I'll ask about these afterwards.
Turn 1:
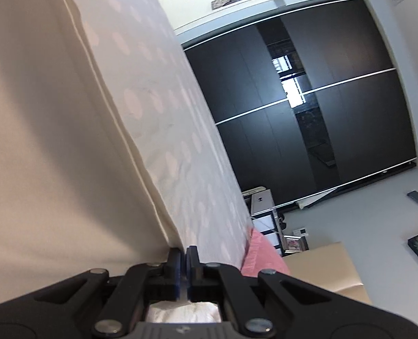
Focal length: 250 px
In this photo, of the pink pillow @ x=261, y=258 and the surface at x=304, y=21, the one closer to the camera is the pink pillow @ x=261, y=258.
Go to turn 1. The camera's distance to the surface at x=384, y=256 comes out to 1.2 m.
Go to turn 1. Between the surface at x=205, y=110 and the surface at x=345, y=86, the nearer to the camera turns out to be the surface at x=205, y=110.
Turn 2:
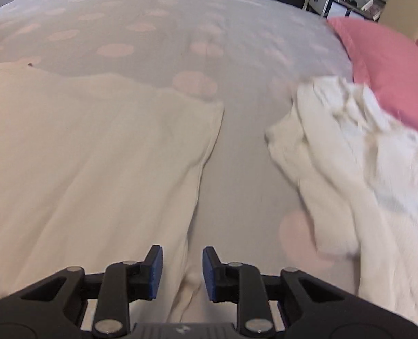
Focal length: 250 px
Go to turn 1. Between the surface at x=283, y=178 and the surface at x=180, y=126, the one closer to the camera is the surface at x=180, y=126.
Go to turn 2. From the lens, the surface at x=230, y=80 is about 0.4 m away.
